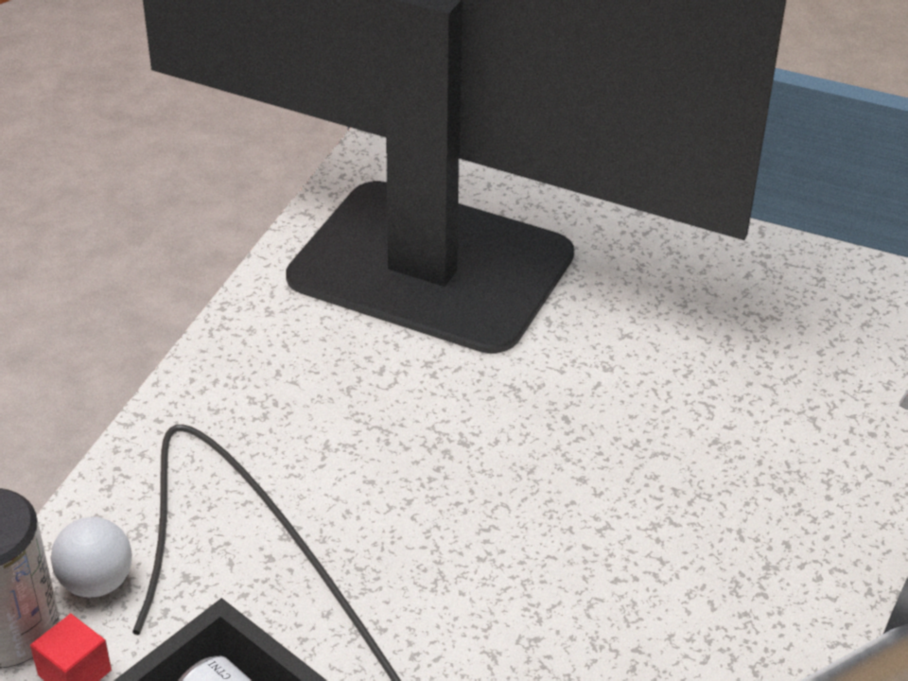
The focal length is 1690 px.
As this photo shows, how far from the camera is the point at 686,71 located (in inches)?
49.19

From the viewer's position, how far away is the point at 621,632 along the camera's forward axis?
3.919ft

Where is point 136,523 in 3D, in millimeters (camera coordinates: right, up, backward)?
(-237, -137, -1264)

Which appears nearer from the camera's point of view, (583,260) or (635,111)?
(635,111)

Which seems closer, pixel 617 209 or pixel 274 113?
pixel 617 209

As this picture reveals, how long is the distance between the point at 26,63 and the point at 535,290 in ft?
6.95

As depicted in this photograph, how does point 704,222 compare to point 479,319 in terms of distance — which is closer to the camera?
point 704,222

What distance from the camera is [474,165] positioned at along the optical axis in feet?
5.28

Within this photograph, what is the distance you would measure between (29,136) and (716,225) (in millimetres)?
2072

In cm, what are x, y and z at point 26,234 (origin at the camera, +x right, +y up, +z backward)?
(-73.5, 18.3, -290.8)

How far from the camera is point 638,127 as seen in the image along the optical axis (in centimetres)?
129.9

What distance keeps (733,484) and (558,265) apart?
281 mm

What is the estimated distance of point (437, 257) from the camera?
1440 mm

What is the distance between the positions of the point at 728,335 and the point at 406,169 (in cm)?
30.7

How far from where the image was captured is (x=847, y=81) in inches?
129.85

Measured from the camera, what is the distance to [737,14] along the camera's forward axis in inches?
47.31

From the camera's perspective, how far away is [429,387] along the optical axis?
4.524 ft
